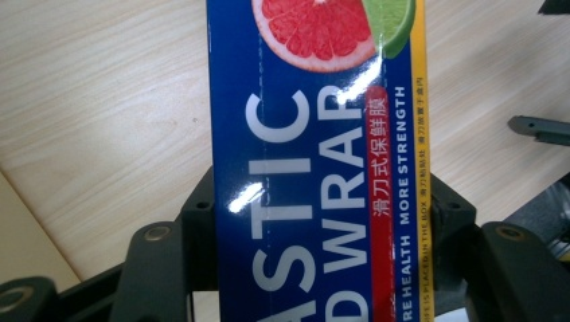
Need the farther of the point at (x=448, y=94) and the point at (x=364, y=262) from the camera.
=> The point at (x=448, y=94) is more distant.
Please report how much more distance separates the camera from the point at (x=516, y=136) than from the point at (x=258, y=126).
=> My estimate is 0.227 metres.
Give an estimate of the distance between the point at (x=292, y=197) and the point at (x=258, y=126).
=> They're about 0.019 metres apart.
From this vantage point, how far off is the point at (x=7, y=105)?
=> Depth: 0.193 metres.
What's the depth to the point at (x=292, y=197)?
=> 0.069 metres or so.
please estimate depth for the point at (x=537, y=94)
=> I'd say 0.299 metres.
